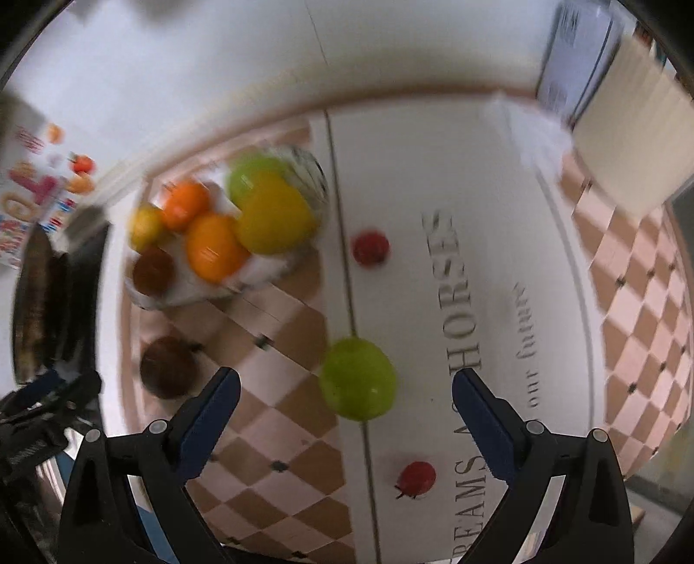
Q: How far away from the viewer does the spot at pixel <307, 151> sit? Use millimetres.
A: 269 millimetres
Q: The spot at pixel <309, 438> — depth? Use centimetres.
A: 20.7 centimetres
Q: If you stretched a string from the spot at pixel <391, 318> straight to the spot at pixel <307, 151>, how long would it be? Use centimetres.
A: 20.3 centimetres
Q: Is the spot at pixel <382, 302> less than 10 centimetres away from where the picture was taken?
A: no
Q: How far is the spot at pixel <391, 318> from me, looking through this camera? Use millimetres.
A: 216 millimetres
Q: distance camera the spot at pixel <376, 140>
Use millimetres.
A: 256 millimetres
